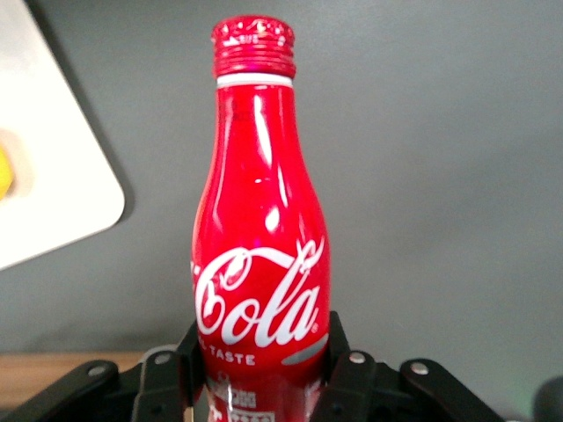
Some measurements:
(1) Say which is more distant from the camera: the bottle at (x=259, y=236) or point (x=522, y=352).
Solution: Point (x=522, y=352)
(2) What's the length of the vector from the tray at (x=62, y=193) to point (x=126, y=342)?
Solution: 0.202 meters
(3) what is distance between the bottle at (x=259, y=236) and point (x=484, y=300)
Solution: 0.480 meters
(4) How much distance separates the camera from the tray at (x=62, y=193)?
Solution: 0.381 meters
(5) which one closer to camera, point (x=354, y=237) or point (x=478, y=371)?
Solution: Point (x=354, y=237)
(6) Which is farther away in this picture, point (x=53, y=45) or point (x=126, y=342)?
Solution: Point (x=126, y=342)
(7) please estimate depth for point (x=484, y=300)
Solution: 0.468 meters
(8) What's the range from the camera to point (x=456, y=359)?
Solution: 0.488 meters
